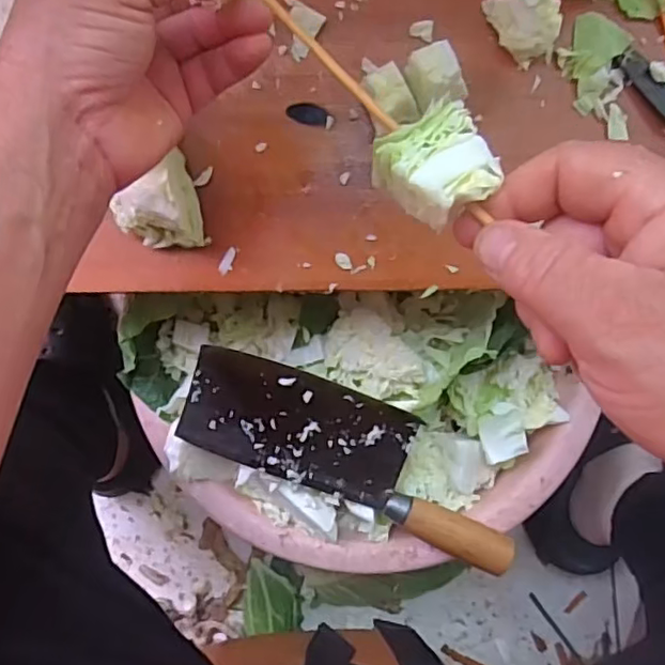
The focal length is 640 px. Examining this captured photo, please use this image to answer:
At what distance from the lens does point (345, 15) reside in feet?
1.32

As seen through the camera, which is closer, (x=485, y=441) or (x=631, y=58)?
(x=631, y=58)

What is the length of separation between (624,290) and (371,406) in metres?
0.32

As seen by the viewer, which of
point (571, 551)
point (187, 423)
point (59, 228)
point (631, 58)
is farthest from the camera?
point (571, 551)

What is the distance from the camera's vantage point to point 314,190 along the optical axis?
411 millimetres

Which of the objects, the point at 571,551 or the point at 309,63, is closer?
the point at 309,63

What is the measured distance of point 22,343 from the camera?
0.760ft

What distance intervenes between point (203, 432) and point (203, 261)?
13.9 centimetres

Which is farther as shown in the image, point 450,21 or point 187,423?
point 187,423

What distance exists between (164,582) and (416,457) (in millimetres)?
338

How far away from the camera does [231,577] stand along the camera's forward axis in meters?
0.67

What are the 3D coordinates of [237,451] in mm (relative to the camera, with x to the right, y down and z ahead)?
(-71, 90, 481)

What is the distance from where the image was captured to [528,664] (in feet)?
2.17

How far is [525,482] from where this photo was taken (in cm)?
50.7

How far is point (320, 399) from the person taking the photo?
473mm

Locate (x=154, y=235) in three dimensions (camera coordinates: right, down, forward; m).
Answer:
(-0.112, -0.061, 0.400)

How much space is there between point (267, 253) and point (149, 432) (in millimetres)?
202

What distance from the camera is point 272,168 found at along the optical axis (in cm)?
41.2

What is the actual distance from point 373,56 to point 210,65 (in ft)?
0.49

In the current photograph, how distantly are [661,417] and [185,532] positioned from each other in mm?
602

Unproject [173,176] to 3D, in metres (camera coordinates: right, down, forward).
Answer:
(-0.095, -0.093, 0.382)

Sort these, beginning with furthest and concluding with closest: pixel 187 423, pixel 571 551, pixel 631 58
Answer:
pixel 571 551
pixel 187 423
pixel 631 58

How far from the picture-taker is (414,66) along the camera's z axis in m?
0.38
